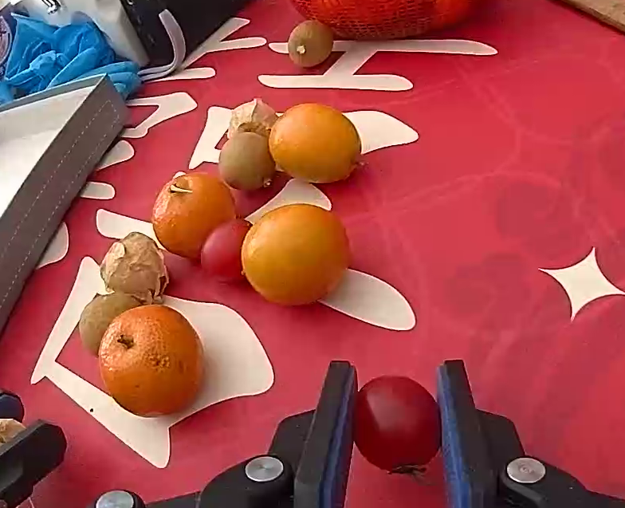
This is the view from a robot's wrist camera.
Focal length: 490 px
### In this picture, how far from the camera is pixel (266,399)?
6.1 inches

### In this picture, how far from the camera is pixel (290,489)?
3.0 inches

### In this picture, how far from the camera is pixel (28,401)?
7.5 inches

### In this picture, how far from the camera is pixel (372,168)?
8.0 inches

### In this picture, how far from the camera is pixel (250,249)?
6.2 inches

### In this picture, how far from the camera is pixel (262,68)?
11.5 inches

